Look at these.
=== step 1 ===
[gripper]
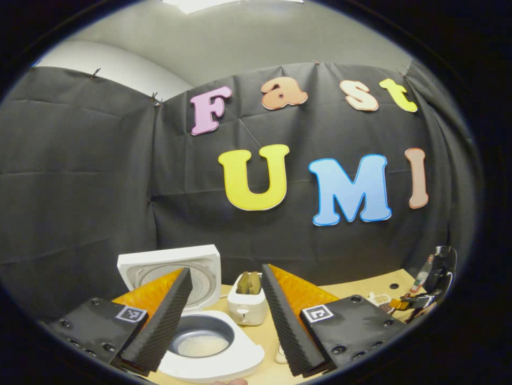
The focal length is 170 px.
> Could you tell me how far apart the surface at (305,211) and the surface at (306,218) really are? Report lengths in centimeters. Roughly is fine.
About 4 cm
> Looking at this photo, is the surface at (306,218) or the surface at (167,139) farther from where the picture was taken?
The surface at (167,139)
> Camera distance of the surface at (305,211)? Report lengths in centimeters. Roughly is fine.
About 71 cm
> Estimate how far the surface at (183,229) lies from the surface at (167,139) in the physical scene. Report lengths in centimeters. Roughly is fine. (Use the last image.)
About 67 cm
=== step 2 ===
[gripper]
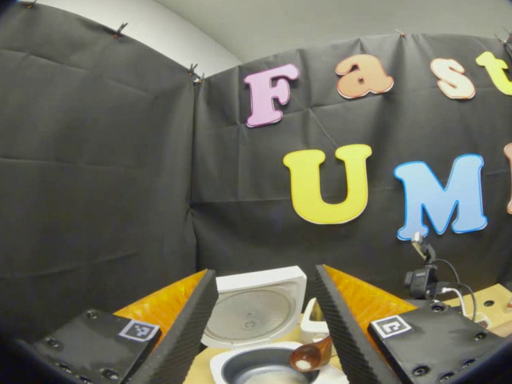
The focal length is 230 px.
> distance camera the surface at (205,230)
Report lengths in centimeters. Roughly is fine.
About 105 cm
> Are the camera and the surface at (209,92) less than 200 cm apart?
Yep
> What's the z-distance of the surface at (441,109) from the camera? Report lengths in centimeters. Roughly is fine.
About 55 cm
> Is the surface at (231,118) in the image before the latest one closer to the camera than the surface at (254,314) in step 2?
Nope
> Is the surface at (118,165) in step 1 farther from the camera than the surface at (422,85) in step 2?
Yep
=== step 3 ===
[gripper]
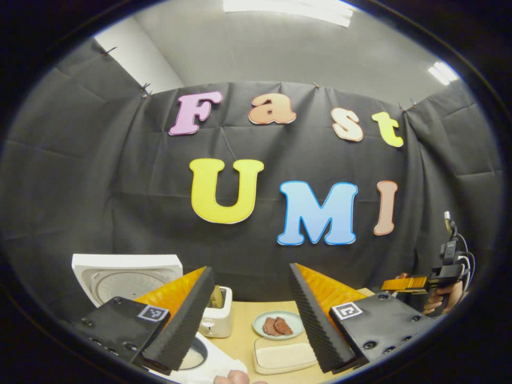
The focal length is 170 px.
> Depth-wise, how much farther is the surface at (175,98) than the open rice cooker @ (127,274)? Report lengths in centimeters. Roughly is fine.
About 65 cm
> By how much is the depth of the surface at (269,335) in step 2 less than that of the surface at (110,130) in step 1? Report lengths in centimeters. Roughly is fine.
20 cm
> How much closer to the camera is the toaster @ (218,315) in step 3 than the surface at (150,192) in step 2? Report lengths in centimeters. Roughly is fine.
51 cm
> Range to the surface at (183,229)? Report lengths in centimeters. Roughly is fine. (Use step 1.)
About 86 cm
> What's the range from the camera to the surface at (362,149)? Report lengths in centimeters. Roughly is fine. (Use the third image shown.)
About 71 cm
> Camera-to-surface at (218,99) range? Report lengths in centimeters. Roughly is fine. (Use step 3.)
About 86 cm
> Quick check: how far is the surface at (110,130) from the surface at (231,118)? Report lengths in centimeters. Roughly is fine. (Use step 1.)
About 74 cm
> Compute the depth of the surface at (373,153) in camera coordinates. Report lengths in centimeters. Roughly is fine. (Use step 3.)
About 69 cm
